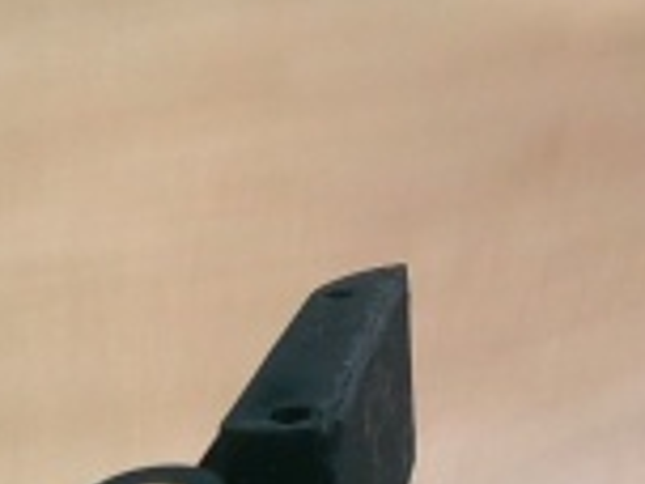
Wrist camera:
From where this photo was taken, how far away is the point at [519, 19] in millimeters?

Roughly 301 millimetres from the viewpoint.

Please estimate how far the point at [61, 256] lies from the point at [40, 121]. (in millimeters)

My estimate is 59 millimetres.

At what distance from the camera does the point at [61, 256] appear in millimeters?

It's roughly 237 millimetres from the lens.

In three-dimensional space, how far apart are the point at [201, 430] and the point at [256, 44] in millimeters?

149 millimetres

The point at [536, 329] closer than 100 millimetres to the lens?

no

Please tell me the depth of the point at [583, 282] as seen from the camera. (in millimeters)

Looks like 211 millimetres.

I need to know which of the point at [201, 430] and the point at [256, 44] is farther from the camera.

The point at [256, 44] is deeper.

